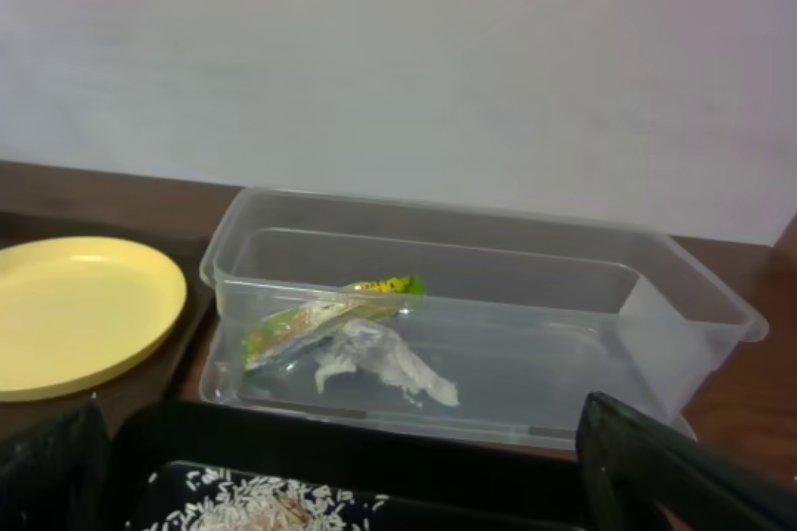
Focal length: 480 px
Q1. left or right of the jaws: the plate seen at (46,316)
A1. Left

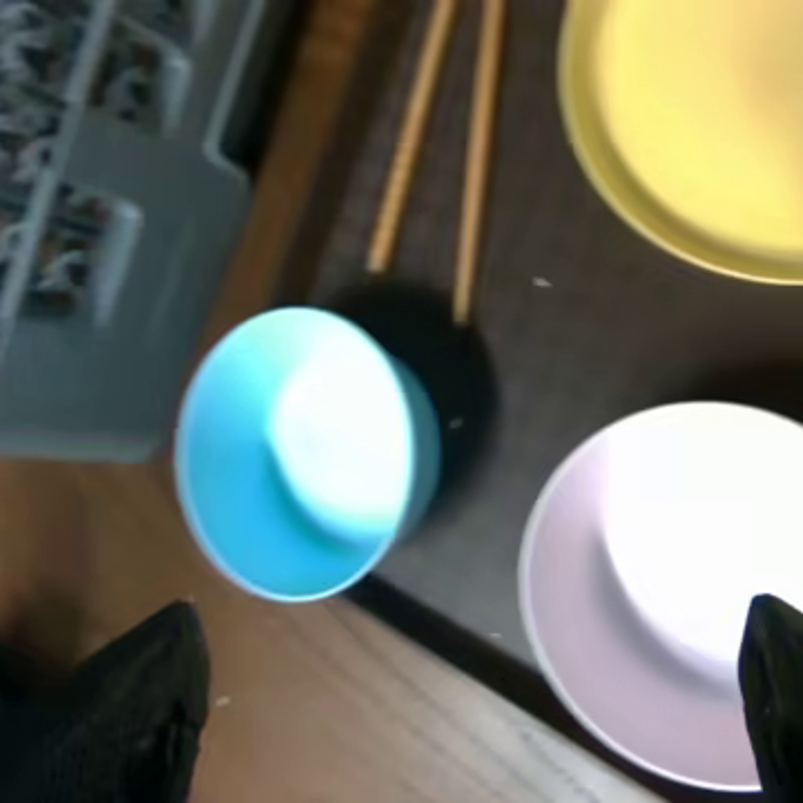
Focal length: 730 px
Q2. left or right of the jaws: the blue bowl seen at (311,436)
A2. Left

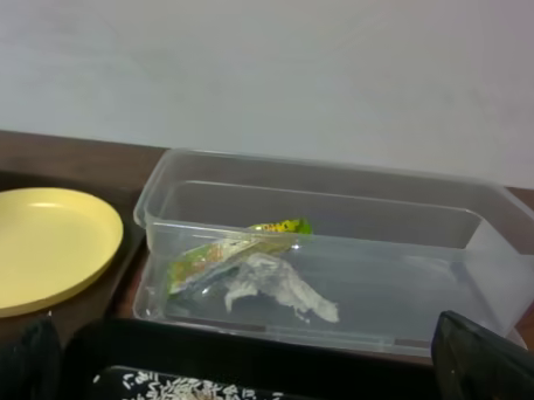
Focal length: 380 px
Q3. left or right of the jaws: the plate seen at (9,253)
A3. Left

